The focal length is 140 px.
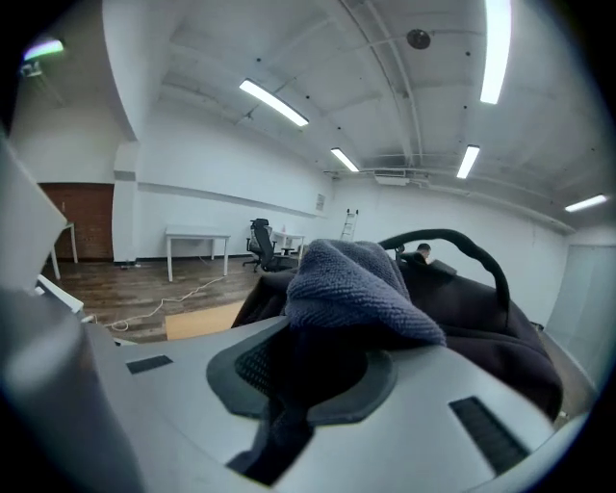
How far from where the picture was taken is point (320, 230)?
5461 mm

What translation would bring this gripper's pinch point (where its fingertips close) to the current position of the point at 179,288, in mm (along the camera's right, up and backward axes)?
(-1812, -587, -1564)

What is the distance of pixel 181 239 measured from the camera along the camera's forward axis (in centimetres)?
242.6

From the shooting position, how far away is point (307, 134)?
305.6 cm

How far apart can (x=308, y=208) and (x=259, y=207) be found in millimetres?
1729

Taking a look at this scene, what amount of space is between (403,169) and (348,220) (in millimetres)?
2391

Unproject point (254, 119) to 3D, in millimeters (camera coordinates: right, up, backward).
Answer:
(-1119, 2744, -2539)

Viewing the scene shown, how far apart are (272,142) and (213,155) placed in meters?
1.54

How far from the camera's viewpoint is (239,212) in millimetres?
3238

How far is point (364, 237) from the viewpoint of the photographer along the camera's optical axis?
4633 mm

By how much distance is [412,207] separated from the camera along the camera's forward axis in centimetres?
361.2

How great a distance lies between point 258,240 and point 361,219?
3701mm

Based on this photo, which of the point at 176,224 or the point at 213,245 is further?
the point at 213,245

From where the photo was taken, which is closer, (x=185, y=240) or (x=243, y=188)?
(x=185, y=240)

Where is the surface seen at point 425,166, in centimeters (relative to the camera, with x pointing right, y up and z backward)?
(328.1, 212.8, -301.1)

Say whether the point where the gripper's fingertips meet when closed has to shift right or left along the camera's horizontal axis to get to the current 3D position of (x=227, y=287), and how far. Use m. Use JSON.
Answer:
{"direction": "left", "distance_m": 1.246}

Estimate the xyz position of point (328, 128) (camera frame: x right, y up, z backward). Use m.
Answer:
(0.529, 2.627, -2.778)

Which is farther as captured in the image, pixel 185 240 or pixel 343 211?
pixel 343 211

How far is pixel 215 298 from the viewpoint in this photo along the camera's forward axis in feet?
5.77

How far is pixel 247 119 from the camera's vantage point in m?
2.50

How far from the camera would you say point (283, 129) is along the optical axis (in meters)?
2.90

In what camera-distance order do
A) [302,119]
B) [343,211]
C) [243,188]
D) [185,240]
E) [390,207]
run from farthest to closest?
1. [343,211]
2. [390,207]
3. [243,188]
4. [185,240]
5. [302,119]

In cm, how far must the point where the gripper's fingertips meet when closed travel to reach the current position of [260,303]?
4.2

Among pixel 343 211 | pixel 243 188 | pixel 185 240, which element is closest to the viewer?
pixel 185 240

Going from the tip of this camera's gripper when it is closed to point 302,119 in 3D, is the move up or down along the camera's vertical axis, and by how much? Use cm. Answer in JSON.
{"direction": "up", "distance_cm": 209.4}

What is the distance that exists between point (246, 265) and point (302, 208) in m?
2.44

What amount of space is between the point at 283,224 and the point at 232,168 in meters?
2.04
